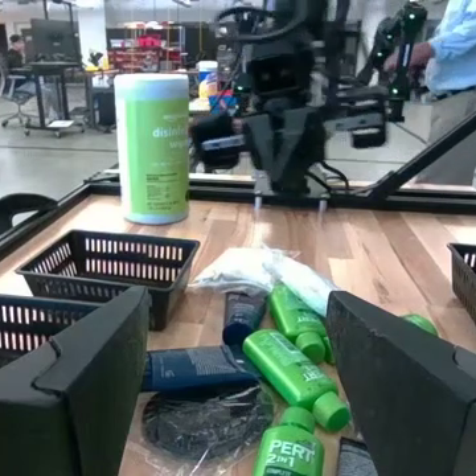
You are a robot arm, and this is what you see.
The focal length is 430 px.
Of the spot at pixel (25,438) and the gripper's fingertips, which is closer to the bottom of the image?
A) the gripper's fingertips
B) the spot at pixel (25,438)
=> B
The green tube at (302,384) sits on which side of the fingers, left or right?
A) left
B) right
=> B
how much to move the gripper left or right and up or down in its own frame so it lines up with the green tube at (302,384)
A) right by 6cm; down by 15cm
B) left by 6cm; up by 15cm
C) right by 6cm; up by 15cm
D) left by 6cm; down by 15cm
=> A
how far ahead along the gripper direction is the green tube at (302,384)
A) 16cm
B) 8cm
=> A
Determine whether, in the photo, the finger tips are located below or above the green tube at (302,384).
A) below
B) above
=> B
